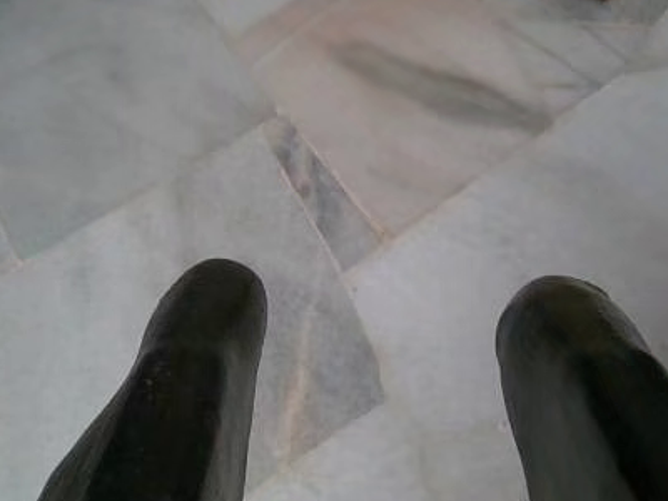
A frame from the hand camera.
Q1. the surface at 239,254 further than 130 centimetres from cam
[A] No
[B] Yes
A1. [A] No

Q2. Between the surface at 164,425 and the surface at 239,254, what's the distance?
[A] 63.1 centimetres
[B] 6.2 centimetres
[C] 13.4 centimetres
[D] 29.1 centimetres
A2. [A] 63.1 centimetres

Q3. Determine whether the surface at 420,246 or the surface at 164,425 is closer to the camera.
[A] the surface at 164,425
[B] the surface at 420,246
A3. [A] the surface at 164,425

